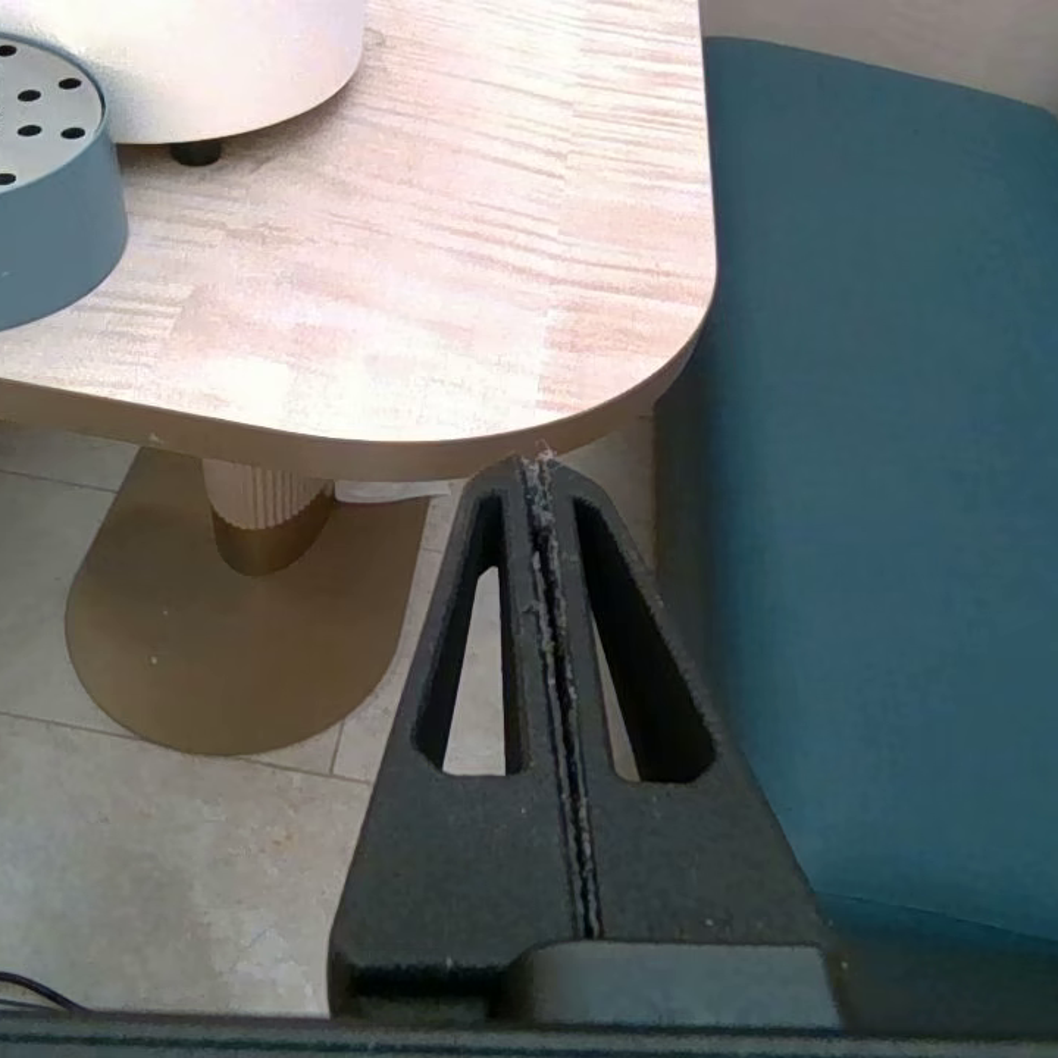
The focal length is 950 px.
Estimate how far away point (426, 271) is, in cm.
36.2
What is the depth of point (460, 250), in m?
0.372
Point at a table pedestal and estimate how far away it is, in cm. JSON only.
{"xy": [227, 659], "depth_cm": 109.1}
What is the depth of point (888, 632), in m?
0.640
